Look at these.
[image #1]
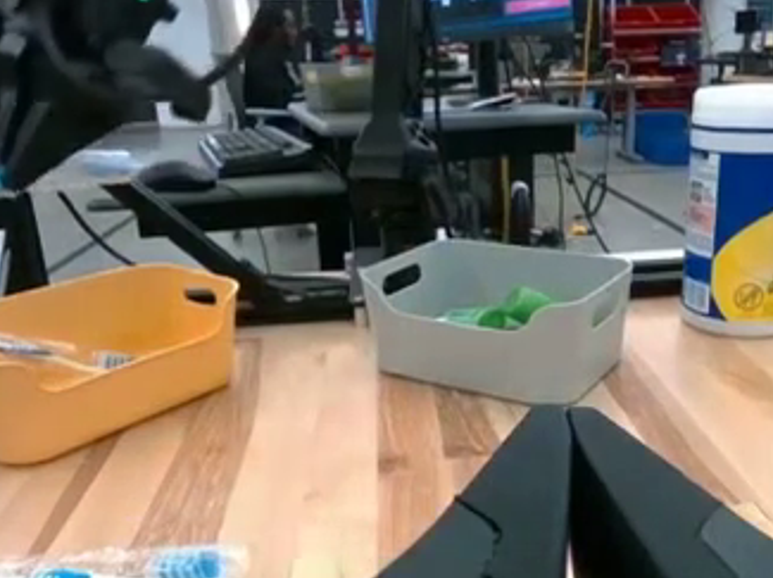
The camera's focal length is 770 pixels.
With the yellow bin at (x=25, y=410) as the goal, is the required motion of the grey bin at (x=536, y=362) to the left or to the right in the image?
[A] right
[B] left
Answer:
[B]
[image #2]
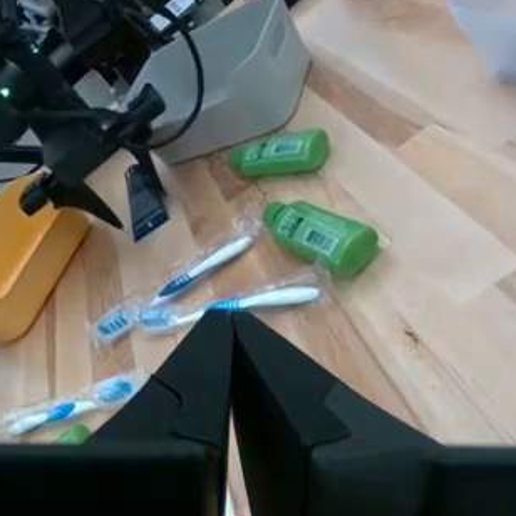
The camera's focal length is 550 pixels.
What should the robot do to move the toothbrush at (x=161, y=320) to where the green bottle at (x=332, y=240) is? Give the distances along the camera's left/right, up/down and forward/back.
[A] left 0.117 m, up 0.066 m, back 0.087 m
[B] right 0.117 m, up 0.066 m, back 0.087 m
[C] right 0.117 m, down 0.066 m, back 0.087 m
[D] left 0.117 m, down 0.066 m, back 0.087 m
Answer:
[B]
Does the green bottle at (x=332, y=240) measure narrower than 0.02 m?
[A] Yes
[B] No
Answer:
[B]
